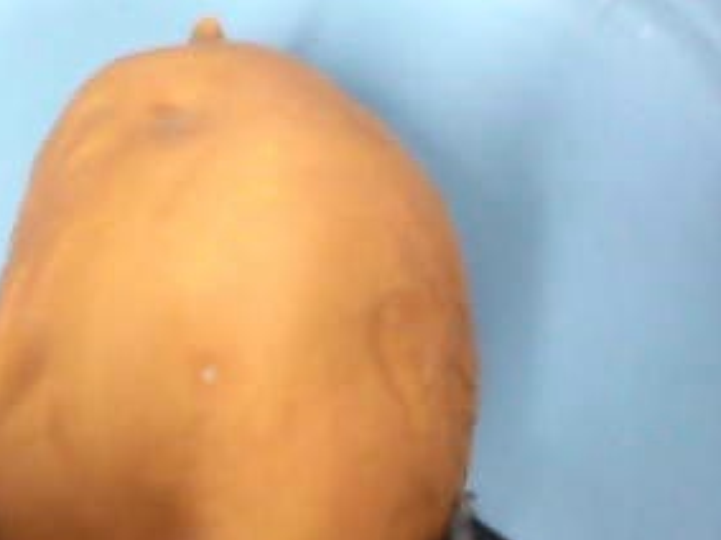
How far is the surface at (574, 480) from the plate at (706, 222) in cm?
4.3
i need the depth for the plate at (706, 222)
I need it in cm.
17.7
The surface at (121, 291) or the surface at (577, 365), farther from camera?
surface at (577, 365)
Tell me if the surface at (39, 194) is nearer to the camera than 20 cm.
Yep
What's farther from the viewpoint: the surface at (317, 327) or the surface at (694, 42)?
surface at (694, 42)
